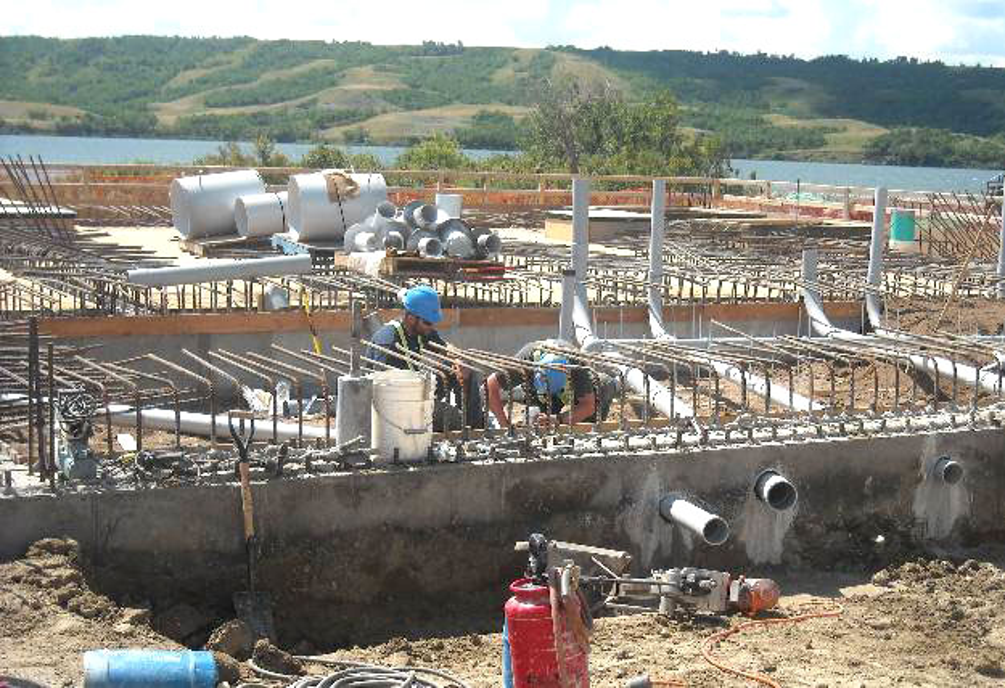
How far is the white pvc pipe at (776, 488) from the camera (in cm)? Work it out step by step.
Opposite edges: (754, 490), (797, 490)
Real size: about 29.6 cm
Size in the image = 797 - 754 = 43 px
Focal length: about 1480 px
Distance from the camera = focal length * real size / size in the image = 1480 * 29.6 / 43 = 1018.8 cm
